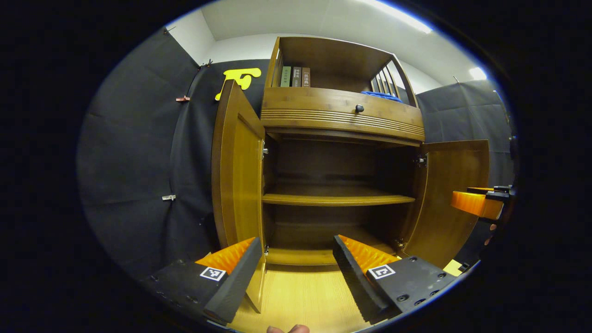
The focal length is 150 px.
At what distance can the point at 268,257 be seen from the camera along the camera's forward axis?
46.8cm

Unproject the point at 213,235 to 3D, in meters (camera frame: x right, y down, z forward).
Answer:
(-0.569, 0.538, 0.832)

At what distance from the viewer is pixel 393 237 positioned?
0.481 m

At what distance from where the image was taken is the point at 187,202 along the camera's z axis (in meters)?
0.760

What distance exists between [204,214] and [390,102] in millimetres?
1183

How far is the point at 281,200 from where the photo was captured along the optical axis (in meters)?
0.404

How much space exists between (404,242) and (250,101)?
114.8 centimetres

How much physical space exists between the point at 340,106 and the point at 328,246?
630 millimetres

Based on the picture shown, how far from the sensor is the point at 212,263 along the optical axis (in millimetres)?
79

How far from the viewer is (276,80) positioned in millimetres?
543

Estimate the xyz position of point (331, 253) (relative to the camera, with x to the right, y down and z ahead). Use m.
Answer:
(0.153, 0.401, 0.507)

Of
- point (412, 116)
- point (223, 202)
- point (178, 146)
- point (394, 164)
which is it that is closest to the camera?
point (223, 202)

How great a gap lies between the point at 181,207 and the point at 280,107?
92.5 centimetres

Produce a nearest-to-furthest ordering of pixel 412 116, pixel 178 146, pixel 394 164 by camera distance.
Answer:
pixel 412 116 < pixel 394 164 < pixel 178 146

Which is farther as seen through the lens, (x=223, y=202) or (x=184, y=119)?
(x=184, y=119)

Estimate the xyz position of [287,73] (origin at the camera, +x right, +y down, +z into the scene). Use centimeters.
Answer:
(-3.4, -54.6, 60.4)

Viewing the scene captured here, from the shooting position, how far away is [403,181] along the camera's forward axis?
0.491 metres

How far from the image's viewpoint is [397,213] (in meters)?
0.498

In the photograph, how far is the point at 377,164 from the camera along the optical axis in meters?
0.746

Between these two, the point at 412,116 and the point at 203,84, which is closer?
the point at 412,116

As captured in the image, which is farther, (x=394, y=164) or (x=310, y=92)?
(x=394, y=164)

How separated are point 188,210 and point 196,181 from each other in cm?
24.3

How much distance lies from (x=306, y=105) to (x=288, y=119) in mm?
71
